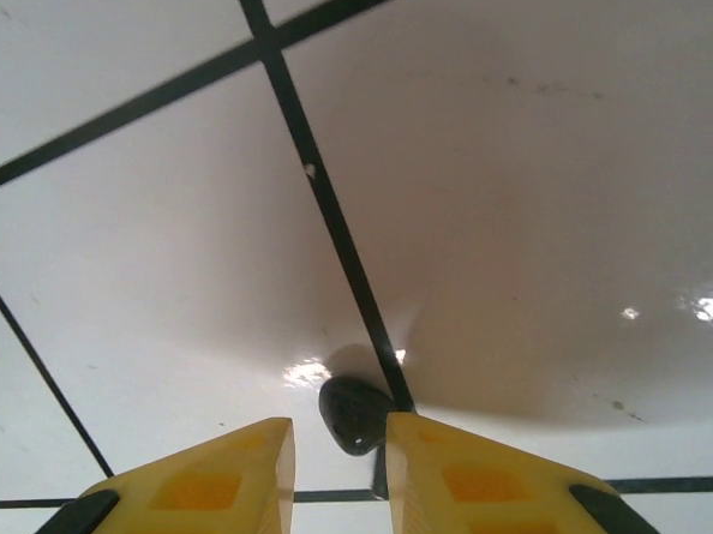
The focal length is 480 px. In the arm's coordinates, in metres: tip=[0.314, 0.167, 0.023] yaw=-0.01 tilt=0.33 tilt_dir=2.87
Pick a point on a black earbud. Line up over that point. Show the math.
Black earbud: at (354, 415)
Where the gripper would land: (346, 425)
Offset right in the image ≈ 0.001 m
Offset up in the image ≈ 0.002 m
Image right, in the arm's axes = (cos(yaw), sin(yaw)) = (cos(-0.01), sin(-0.01)) = (1.000, -0.010)
Image up, in the arm's axes = (-sin(yaw), cos(yaw)) = (0.010, 1.000)
Move = offset right × image right + offset up × image up = 0.001 × (1.000, -0.010) + 0.002 × (0.010, 1.000) = (0.001, 0.002) m
Target = tip + move = (0.314, 0.167) + (0.001, 0.002) = (0.315, 0.169) m
Length of the move = √(0.001² + 0.002²) = 0.002 m
Lined up to begin with (within 0.02 m)? 0.002 < 0.02, so yes
